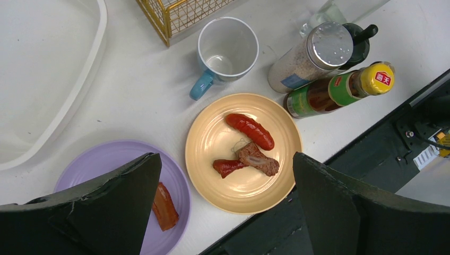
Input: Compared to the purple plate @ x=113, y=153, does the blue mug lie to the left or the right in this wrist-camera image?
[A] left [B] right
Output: [B]
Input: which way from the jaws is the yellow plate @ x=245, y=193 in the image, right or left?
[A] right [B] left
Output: [A]
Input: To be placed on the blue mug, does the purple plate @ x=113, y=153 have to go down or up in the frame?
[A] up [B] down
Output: [A]
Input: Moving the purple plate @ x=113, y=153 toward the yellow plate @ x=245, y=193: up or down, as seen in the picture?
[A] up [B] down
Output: [B]
